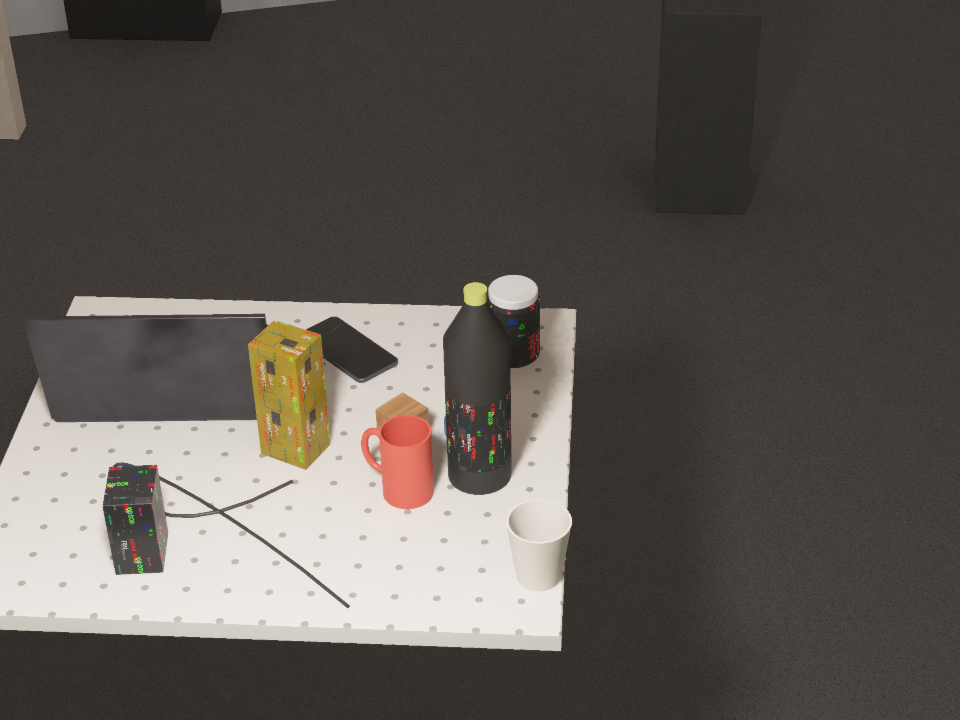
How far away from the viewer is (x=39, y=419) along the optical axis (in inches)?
101.80

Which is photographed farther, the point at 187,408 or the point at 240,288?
the point at 240,288

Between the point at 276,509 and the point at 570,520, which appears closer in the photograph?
the point at 570,520

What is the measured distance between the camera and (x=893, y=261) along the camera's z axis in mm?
4410

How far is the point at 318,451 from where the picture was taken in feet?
8.204

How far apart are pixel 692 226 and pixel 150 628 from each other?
2572 millimetres

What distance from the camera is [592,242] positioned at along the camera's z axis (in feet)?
14.772

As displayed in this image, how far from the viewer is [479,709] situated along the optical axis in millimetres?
3268

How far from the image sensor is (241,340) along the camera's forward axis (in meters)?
2.453

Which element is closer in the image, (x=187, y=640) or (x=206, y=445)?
(x=206, y=445)

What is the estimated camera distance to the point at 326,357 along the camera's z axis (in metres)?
2.682

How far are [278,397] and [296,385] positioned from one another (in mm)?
46

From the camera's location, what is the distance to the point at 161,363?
8.159 feet

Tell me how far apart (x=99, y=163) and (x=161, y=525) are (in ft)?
8.902

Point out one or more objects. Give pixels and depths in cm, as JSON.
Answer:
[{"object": "phone", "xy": [352, 350], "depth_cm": 269.2}]

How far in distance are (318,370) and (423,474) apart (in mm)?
205

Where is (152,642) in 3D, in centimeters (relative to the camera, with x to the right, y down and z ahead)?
(-62.7, 54.1, 341.8)

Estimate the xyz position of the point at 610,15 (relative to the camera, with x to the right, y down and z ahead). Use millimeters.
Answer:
(403, -1065, 5520)
